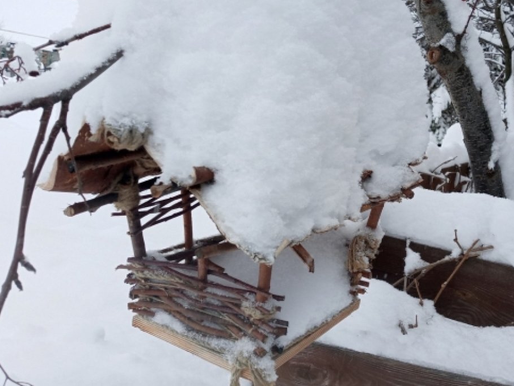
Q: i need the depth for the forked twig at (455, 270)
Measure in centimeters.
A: 99.1 centimeters
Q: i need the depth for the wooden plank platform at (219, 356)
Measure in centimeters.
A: 73.0 centimeters
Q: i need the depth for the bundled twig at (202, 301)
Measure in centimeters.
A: 74.6 centimeters
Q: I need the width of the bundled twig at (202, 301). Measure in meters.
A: 0.083 meters
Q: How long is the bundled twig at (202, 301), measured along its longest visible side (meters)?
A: 0.230 meters
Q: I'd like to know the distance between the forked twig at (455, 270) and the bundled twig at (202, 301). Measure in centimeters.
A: 44.6 centimeters
